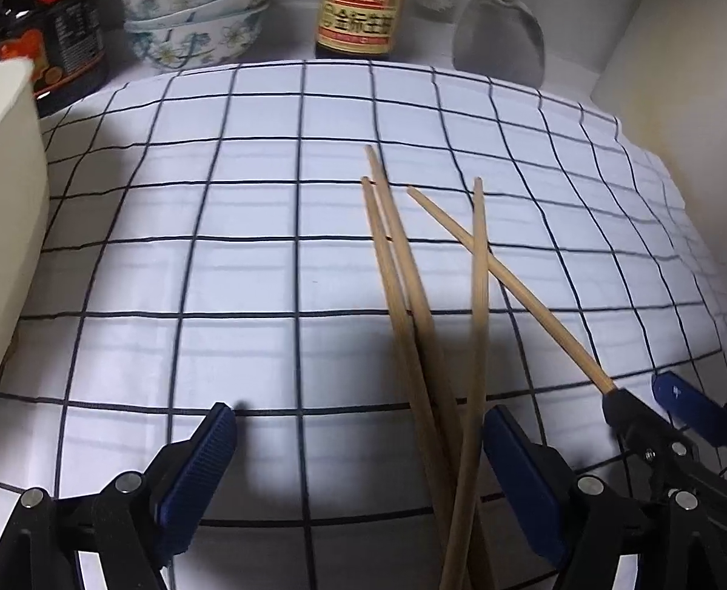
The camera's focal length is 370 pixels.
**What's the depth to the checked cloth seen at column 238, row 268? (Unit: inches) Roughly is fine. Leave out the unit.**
6

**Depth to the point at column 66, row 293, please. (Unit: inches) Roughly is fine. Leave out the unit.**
5

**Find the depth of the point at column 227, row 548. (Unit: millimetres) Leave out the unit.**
94

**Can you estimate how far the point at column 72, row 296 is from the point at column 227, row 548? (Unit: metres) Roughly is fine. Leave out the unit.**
0.12

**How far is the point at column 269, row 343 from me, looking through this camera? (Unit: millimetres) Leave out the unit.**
136

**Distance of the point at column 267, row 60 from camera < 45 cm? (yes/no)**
yes

